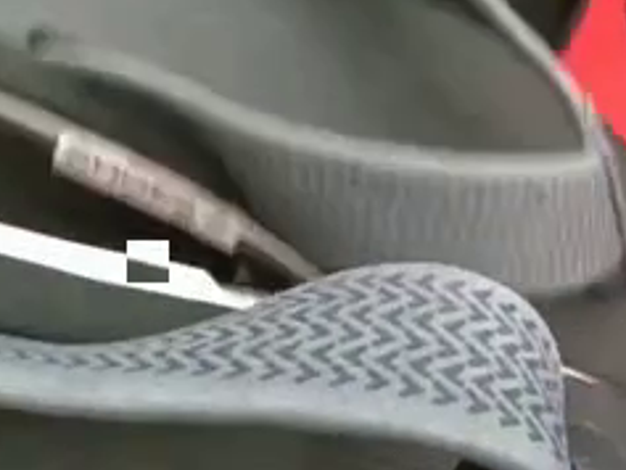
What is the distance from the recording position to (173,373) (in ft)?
0.333

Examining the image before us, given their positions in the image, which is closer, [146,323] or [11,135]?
[146,323]

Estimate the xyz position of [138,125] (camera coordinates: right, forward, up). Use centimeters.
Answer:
(-3.2, 17.4, 2.0)

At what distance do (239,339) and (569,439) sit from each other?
0.133ft

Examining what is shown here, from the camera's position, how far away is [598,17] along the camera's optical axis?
359 millimetres

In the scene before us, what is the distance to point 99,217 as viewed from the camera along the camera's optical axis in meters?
0.174

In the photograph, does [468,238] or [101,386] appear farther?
[468,238]

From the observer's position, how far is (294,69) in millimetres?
196

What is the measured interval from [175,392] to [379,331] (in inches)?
0.93

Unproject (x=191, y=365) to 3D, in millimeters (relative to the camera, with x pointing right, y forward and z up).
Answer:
(-14, 102, -15)

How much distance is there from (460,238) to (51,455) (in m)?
0.083

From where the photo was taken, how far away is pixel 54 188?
172 millimetres

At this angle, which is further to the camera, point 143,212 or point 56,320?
point 143,212

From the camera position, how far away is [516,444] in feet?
0.275

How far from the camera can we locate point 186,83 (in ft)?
0.562

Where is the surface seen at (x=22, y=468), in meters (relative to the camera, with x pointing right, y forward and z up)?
(-0.038, 0.119, -0.031)

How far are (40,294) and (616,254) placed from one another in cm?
12.2

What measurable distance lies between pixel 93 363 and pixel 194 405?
15mm

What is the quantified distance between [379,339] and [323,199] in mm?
69

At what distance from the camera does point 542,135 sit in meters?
0.190

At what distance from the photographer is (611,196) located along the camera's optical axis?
0.181 meters
